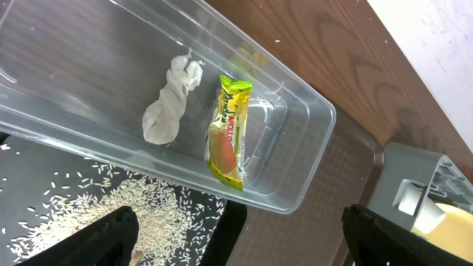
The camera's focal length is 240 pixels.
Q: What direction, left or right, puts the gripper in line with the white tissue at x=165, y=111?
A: left
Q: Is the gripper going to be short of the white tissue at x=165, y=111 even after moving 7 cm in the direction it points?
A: yes
